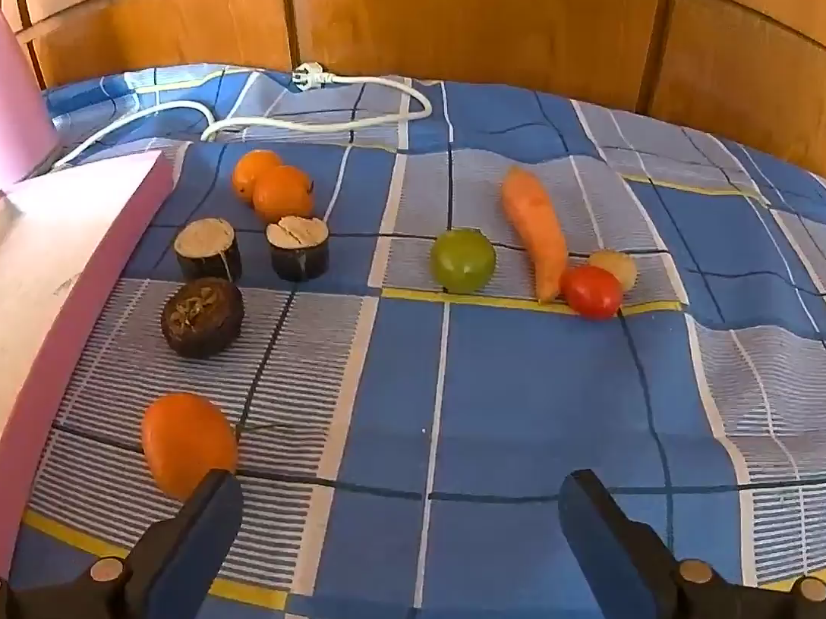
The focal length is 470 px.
Query: Filling the blank in 'the small red fruit @ (592,290) is to the ___ of the green fruit @ (461,256)', which word makes it true, right or left?
Result: right
Query: After turning this image a quarter turn clockwise, is the small red fruit @ (592,290) below or above the green fruit @ (461,256)?
Result: below
